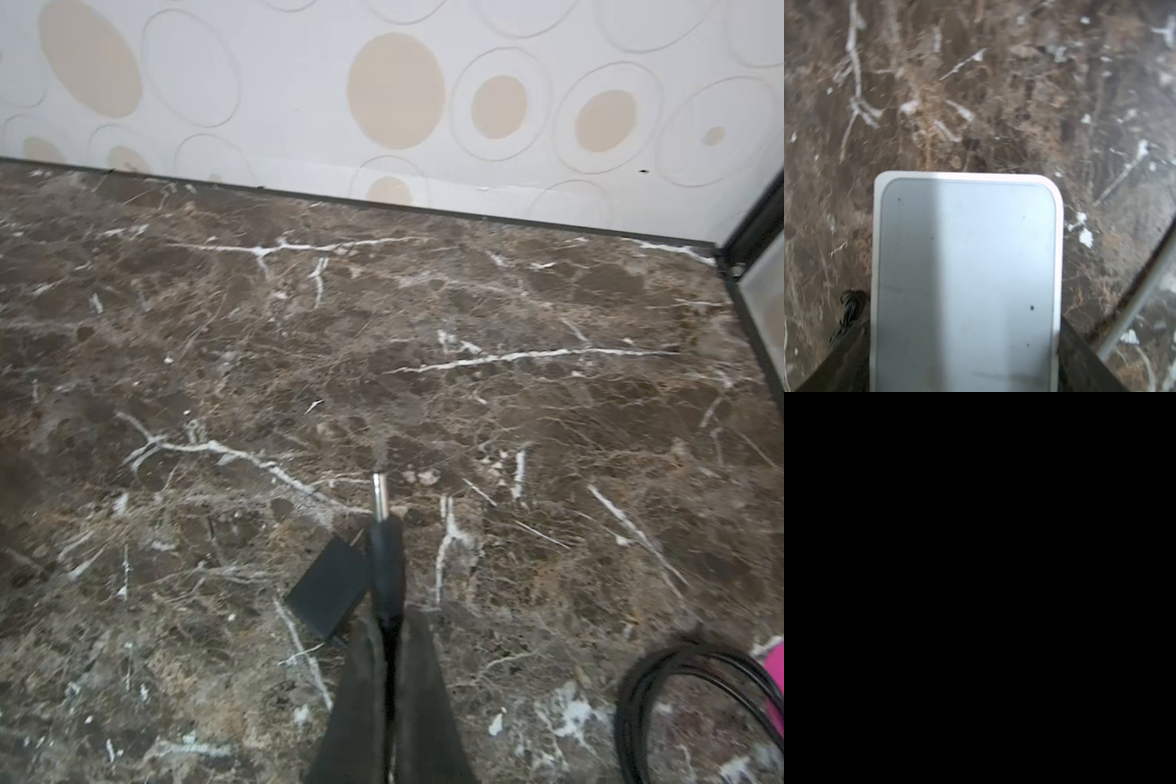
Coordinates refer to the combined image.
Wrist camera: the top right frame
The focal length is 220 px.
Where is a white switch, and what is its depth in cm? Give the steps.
Position in the image: (965, 254)
Opposite edges: (872, 281), (1060, 286)
Apparent size = √((1060 - 872)² + (286 - 281)²) = 188 px
Physical size ≈ 6.7 cm
Depth = focal length × physical size / apparent size = 220 × 6.7 / 188 = 7.8 cm
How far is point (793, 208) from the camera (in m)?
0.212
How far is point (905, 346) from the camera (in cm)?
7.9
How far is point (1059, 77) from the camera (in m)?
0.131
